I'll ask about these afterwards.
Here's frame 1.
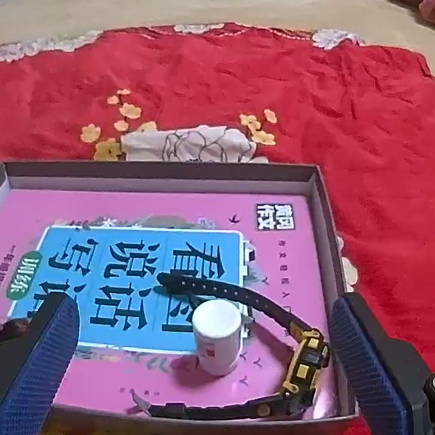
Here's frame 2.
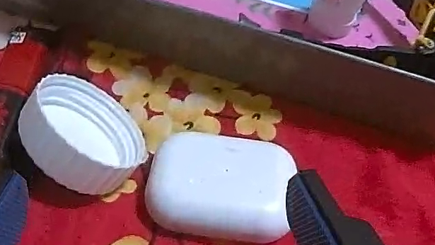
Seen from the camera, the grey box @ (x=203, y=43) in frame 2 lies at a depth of 19.4 cm.
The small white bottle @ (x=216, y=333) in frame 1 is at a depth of 21.9 cm.
